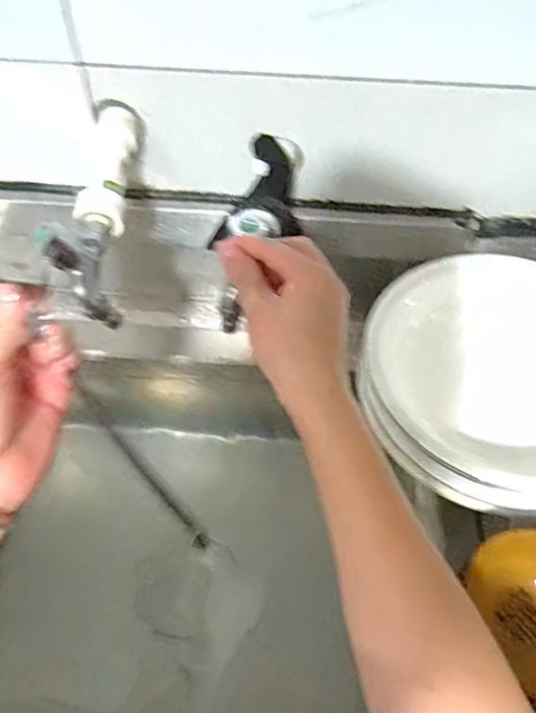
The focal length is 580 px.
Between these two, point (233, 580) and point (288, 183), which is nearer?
point (288, 183)

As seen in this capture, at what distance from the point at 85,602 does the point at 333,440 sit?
1.456 ft

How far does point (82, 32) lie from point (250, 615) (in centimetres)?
60.6

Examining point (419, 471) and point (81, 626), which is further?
point (81, 626)

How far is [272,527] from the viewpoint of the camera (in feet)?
2.183

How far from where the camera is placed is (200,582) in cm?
65.7

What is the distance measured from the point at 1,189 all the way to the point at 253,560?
50.7 cm

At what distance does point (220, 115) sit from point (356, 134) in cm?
18.5

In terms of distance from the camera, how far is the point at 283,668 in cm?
61.1

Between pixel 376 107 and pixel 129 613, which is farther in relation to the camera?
pixel 376 107

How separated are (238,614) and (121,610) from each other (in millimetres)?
130

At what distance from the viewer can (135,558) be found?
26.00 inches

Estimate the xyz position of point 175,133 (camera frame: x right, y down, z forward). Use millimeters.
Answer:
(-125, -302, 783)

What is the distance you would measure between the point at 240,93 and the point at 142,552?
58.6 cm

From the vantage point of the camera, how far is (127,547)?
66.3 cm

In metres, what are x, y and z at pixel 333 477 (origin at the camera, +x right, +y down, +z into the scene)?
(0.039, 0.071, 0.340)

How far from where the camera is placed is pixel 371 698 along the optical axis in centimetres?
31.2

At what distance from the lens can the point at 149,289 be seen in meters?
0.692

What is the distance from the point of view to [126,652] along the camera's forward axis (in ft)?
2.060

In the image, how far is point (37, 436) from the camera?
327 millimetres

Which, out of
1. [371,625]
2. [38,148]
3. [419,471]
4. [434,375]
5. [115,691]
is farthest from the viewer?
[38,148]

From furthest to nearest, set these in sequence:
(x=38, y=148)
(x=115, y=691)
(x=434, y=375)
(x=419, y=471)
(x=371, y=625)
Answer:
1. (x=38, y=148)
2. (x=115, y=691)
3. (x=434, y=375)
4. (x=419, y=471)
5. (x=371, y=625)

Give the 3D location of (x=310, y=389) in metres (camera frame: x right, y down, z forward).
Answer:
(0.026, 0.021, 0.355)
